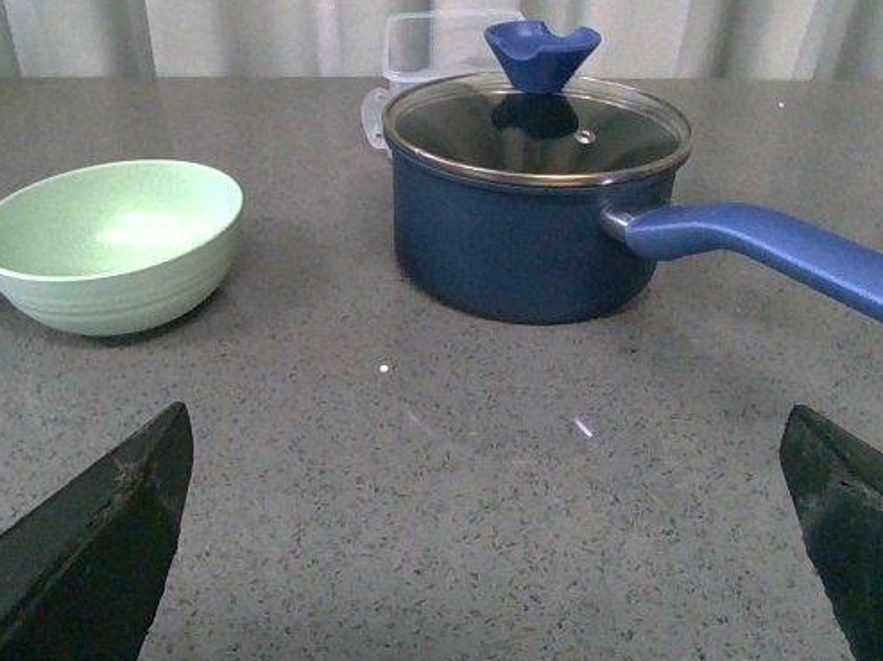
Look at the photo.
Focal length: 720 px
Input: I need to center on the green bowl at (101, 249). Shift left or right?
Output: Looks like left.
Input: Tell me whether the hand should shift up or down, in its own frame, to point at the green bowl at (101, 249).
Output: It's down in the gripper's frame.
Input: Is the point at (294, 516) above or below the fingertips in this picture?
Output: The point at (294, 516) appears below the fingertips in the picture.
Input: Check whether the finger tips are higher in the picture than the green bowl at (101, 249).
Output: No.
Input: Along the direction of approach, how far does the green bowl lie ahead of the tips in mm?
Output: That'd be 300mm.
